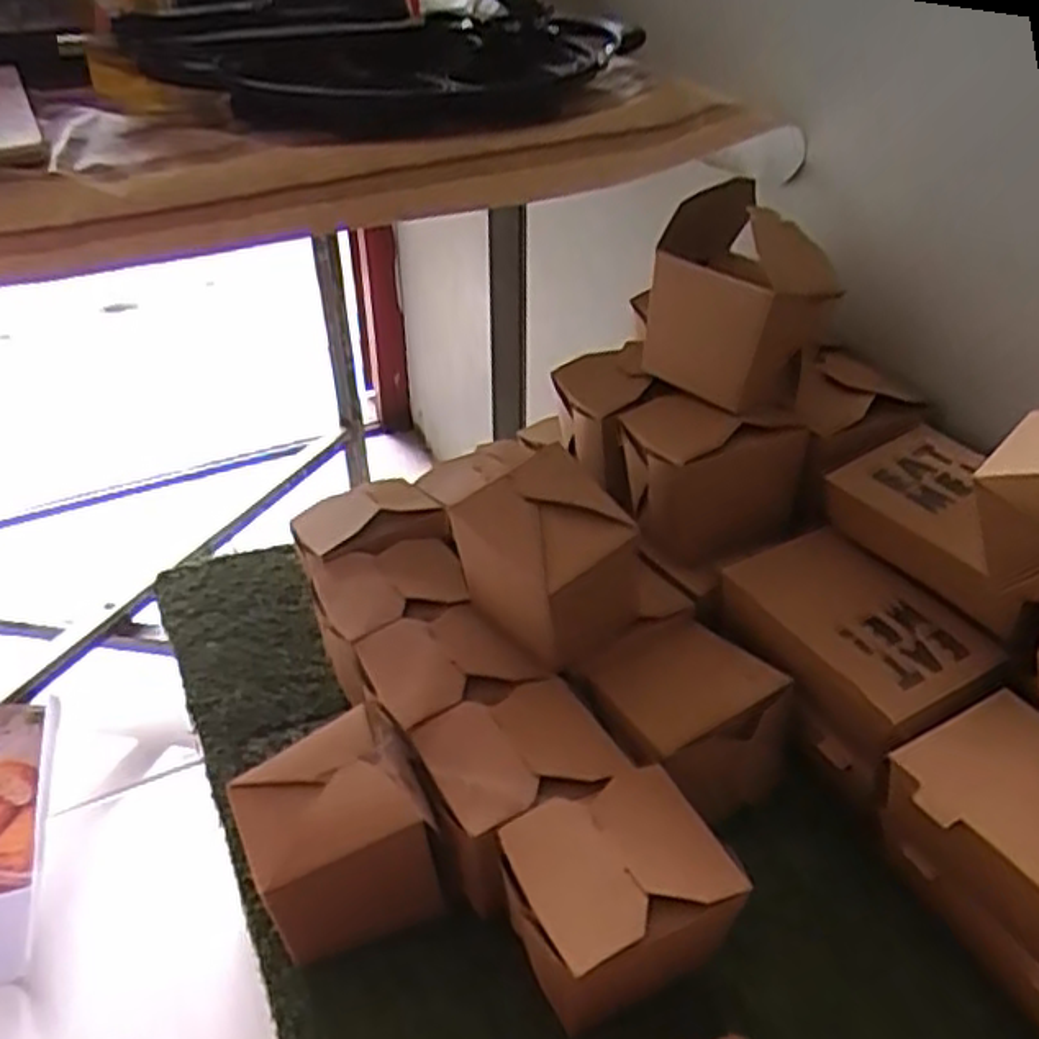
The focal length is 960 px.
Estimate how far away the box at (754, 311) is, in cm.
61.2
